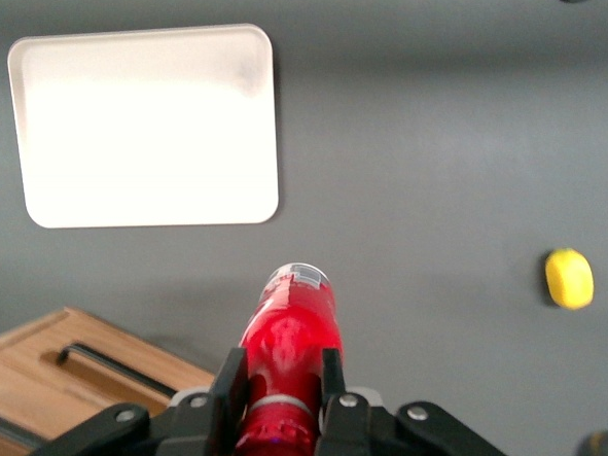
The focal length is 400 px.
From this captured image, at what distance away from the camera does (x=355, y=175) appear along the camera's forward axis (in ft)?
1.83

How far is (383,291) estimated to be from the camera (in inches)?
22.73

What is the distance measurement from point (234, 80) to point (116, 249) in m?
0.30

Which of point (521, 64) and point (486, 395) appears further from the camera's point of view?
point (486, 395)

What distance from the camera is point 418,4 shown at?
1.721ft

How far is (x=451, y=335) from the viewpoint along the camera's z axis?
0.58 m

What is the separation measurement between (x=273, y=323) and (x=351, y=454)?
4.00 inches

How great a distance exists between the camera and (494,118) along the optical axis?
538mm

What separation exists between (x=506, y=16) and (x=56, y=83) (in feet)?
2.06

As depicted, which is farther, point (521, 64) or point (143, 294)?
point (143, 294)

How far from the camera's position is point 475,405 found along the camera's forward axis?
0.59 meters

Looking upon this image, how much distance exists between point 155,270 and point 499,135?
1.732ft

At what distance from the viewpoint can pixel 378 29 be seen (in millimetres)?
531

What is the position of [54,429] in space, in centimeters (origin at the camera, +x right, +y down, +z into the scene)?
(-25.2, 20.3, 39.2)

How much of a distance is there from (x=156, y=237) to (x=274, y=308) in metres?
0.44

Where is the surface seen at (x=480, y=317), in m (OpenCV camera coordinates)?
(0.258, 0.131, 0.574)

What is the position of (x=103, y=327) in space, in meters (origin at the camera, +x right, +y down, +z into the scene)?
(-0.305, 0.152, 0.595)

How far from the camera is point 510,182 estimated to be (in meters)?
0.55

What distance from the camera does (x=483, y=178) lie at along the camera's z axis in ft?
1.80

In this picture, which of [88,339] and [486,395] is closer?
[88,339]

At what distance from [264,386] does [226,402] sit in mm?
22
